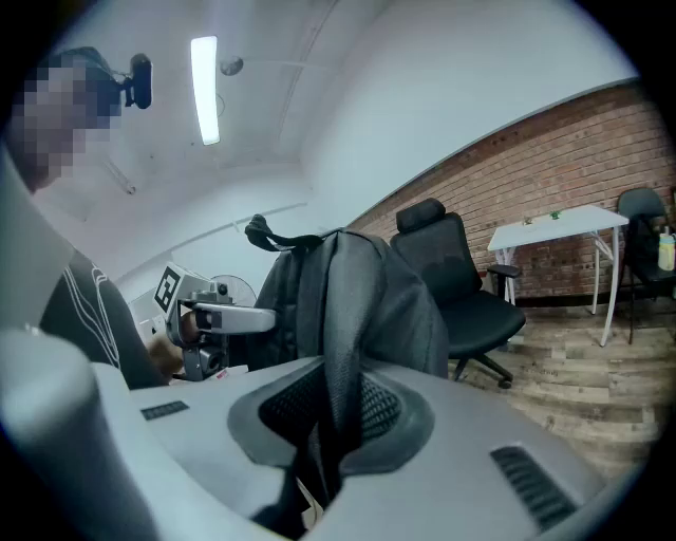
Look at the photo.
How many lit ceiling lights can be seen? There is one lit ceiling light.
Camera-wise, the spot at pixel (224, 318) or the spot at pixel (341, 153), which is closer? The spot at pixel (224, 318).
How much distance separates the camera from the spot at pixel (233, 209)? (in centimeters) 193.1 cm.
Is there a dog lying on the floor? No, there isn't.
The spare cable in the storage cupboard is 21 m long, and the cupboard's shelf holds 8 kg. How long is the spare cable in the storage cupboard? 21 m
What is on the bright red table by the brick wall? The table by the brick wall is white, not red, and it has a few small objects on it.
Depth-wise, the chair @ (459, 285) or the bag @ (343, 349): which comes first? The bag.
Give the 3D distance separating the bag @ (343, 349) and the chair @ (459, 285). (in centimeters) 111.9 cm.
